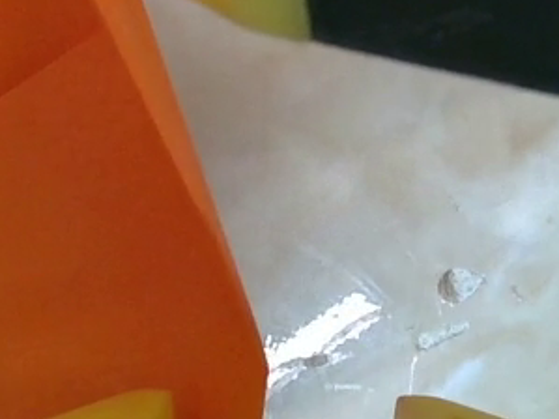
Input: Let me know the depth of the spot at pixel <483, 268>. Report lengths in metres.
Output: 0.138 metres
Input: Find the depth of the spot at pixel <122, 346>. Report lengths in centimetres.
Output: 10.3 centimetres
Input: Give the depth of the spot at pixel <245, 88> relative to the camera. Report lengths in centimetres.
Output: 11.5 centimetres
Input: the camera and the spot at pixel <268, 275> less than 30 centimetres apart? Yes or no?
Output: yes
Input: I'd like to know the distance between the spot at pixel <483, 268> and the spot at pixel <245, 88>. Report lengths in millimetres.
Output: 57 millimetres
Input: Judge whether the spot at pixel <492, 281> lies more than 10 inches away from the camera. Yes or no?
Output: no
